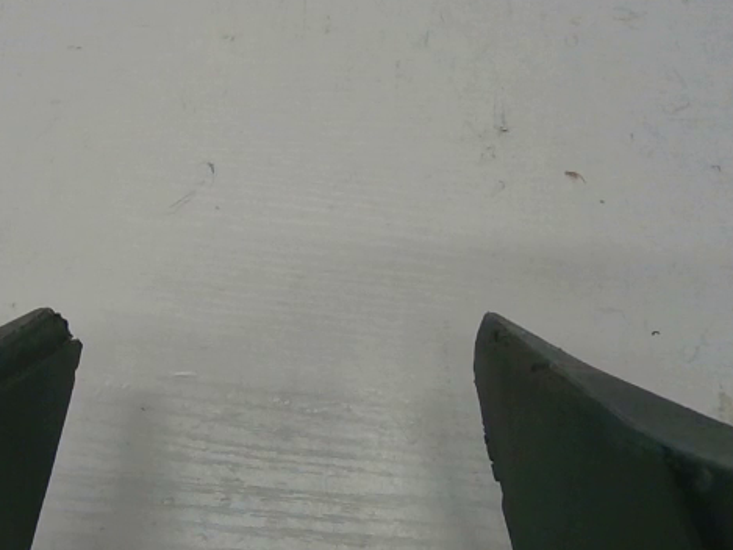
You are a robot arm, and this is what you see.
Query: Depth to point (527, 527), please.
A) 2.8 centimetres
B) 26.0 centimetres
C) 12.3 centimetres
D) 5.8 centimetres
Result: C
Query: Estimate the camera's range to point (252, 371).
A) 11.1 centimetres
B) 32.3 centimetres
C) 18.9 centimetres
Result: C
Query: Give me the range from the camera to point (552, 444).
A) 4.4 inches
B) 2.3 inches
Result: A
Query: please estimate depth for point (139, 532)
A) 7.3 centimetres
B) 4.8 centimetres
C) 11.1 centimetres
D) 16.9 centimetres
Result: D
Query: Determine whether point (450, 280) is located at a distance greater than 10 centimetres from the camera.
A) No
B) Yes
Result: B
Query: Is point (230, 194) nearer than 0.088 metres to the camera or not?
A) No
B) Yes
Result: A
